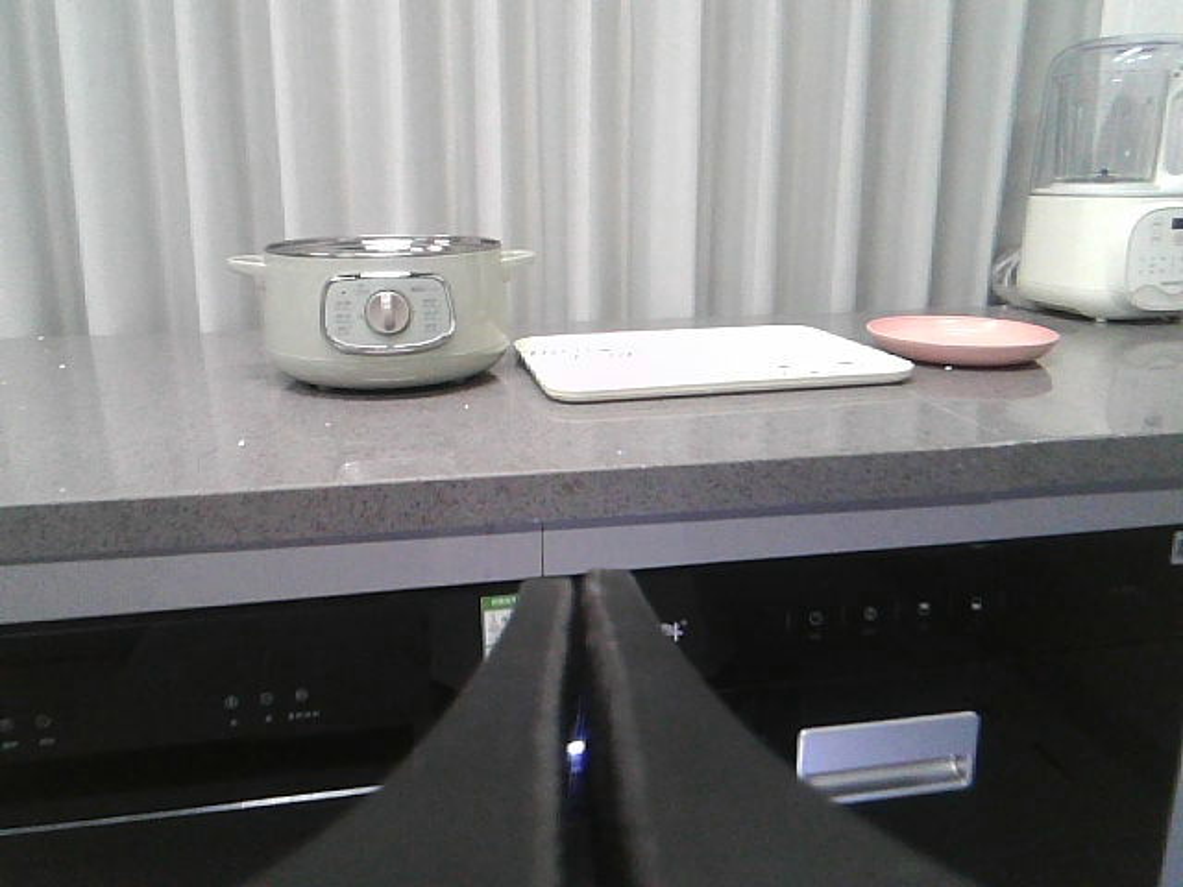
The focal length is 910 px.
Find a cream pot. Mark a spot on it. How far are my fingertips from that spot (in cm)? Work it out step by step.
Where the fingertips would meet: at (569, 632), depth ≈ 12.0 cm
Cream pot: at (363, 313), depth ≈ 81.9 cm
Ahead = object depth − fingertip depth = 81.9 − 12.0 = 69.9 cm
Right of the fingertips ≈ -18.4 cm
Down from the fingertips ≈ -11.3 cm
Straight-line distance = √(ahead² + right² + down²) = √(69.9² + (-18.4)² + (-11.3)²) = 73.2 cm
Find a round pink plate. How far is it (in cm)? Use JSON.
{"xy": [954, 340], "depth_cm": 104.3}
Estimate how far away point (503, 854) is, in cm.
6.1
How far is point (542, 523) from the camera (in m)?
0.671
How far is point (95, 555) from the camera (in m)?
0.623
